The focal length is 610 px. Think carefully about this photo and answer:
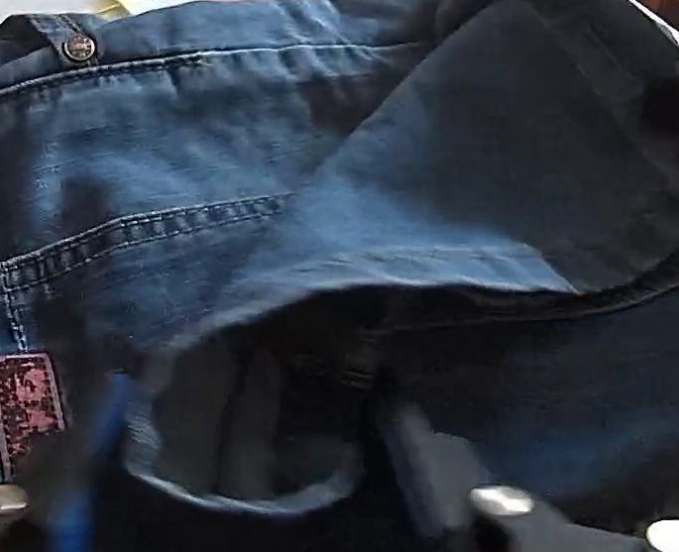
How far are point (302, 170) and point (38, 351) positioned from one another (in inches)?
3.52

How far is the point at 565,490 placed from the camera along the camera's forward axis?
0.374 ft

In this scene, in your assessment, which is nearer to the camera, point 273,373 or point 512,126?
point 273,373

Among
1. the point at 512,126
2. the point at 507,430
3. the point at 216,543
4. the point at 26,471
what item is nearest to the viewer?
the point at 26,471

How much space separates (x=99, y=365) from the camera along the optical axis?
123 mm

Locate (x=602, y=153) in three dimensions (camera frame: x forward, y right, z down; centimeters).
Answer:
(16.2, 7.6, -3.4)

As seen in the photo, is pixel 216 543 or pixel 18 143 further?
pixel 18 143

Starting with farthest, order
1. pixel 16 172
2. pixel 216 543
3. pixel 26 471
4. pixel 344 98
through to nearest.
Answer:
pixel 344 98 > pixel 16 172 > pixel 216 543 > pixel 26 471

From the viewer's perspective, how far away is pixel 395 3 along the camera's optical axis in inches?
9.57

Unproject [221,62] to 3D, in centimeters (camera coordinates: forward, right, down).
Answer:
(18.6, -3.7, -6.8)

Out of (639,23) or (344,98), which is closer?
(639,23)

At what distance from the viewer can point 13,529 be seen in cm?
6.6

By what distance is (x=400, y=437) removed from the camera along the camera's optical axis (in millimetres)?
94

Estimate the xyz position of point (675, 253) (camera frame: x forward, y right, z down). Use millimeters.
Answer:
(149, 92, -5)

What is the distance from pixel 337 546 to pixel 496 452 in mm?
38

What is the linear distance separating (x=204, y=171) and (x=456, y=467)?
109 mm

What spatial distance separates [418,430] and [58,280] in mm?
90

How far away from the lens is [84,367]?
0.12 m

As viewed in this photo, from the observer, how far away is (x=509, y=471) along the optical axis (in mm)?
117

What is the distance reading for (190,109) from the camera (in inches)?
6.88

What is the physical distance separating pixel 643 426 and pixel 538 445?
0.03 metres

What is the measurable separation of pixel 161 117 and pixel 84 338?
0.245 ft

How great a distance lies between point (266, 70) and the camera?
0.634ft
